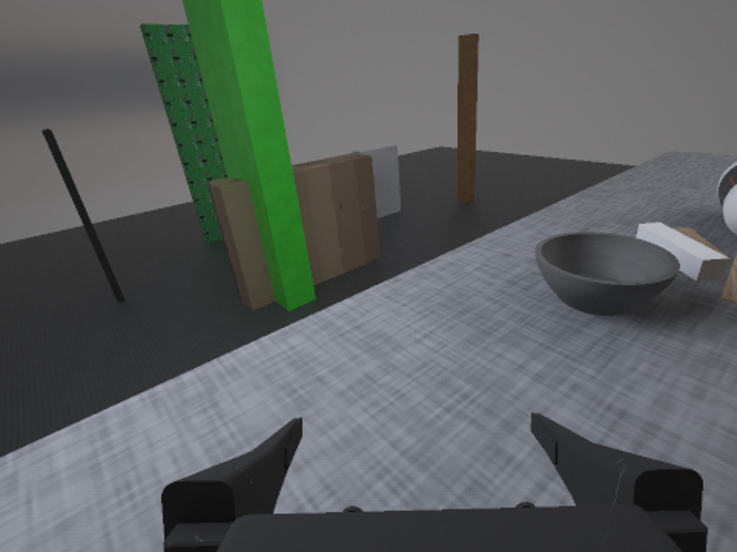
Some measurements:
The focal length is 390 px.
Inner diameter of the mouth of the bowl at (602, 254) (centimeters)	8.5 centimetres
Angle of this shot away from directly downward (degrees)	64°
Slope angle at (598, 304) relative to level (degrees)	55°
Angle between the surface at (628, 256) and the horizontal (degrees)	64°
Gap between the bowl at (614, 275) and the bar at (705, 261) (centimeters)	4.6 centimetres
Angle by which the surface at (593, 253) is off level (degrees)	61°
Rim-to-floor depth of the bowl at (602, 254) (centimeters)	3.0 centimetres
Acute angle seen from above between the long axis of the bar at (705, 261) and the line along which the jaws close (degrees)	89°
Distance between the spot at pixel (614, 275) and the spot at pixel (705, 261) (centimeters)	6.9 centimetres
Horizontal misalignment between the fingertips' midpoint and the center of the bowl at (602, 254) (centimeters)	21.2 centimetres
